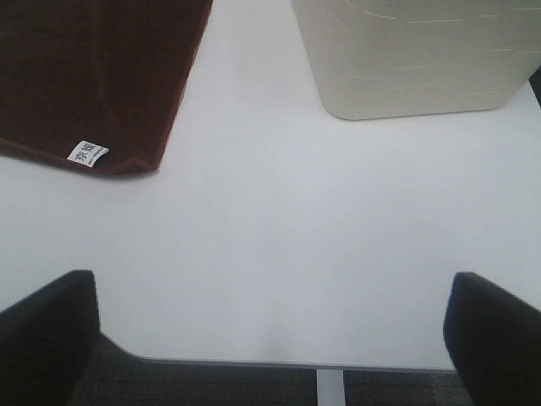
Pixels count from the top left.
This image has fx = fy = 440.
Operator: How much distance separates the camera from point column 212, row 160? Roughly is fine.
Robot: ~43 cm
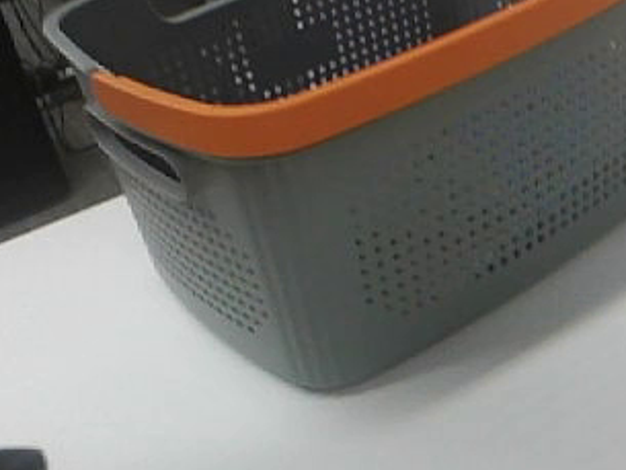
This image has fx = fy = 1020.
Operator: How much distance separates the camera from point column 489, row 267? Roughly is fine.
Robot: ~51 cm
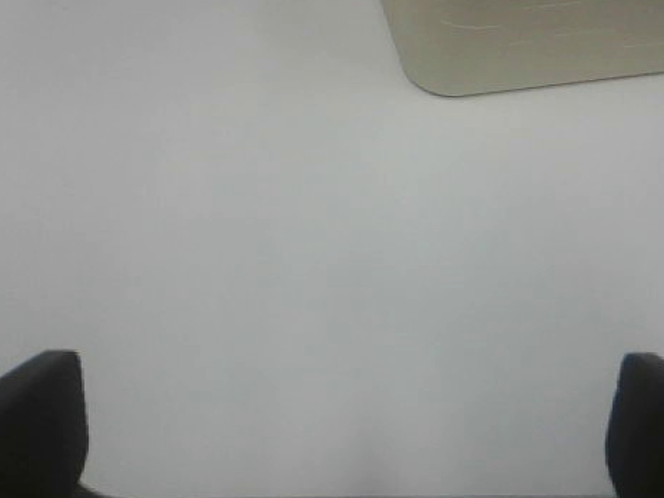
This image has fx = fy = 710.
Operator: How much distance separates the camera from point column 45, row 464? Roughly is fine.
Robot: ~11 cm
